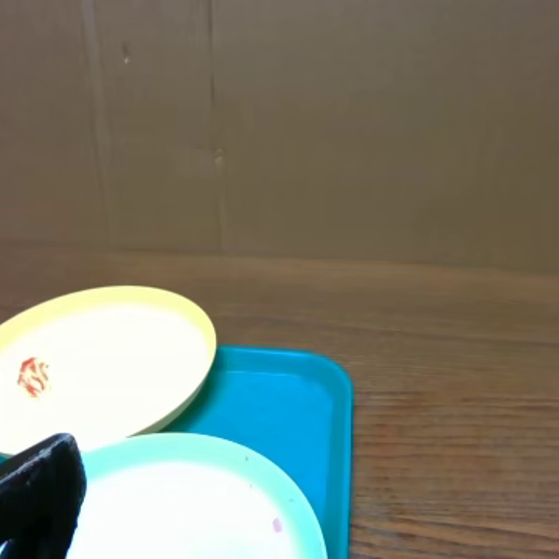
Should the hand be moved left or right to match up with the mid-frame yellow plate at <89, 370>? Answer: left
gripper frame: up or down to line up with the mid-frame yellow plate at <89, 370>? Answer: down
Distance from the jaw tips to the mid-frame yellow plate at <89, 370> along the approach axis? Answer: 0.259 m
